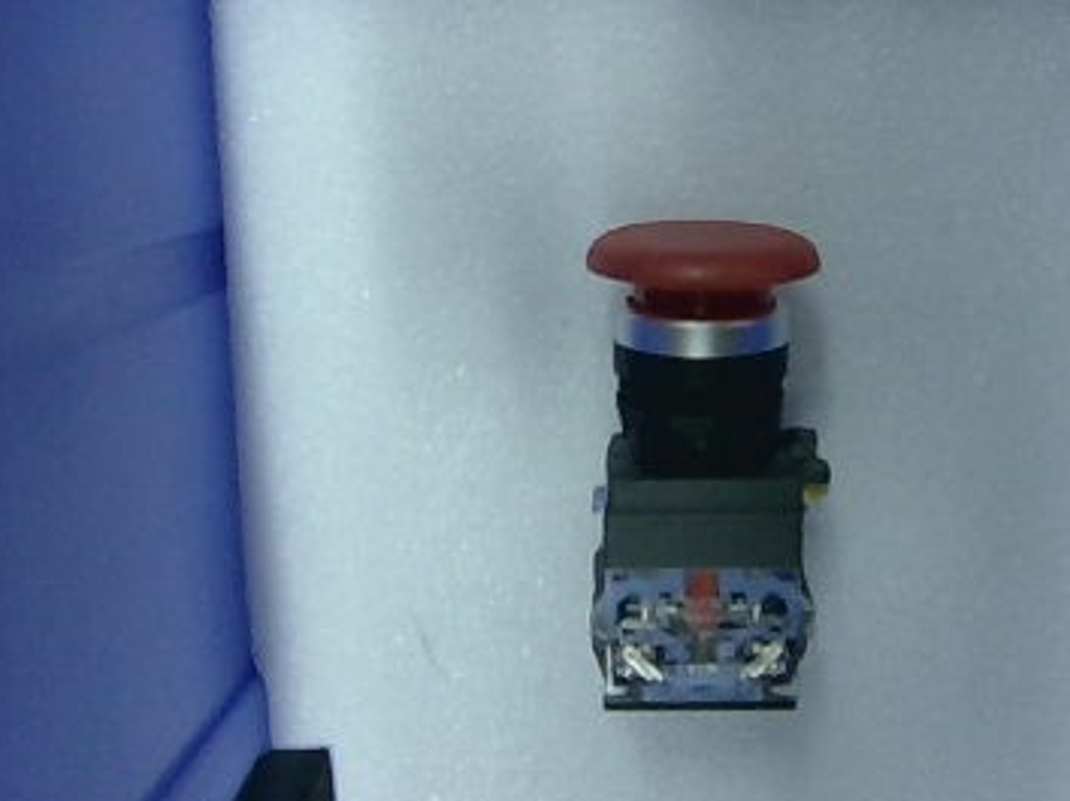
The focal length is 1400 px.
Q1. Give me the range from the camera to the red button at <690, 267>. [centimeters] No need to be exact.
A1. Around 22 cm

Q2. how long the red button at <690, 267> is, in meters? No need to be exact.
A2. Around 0.04 m

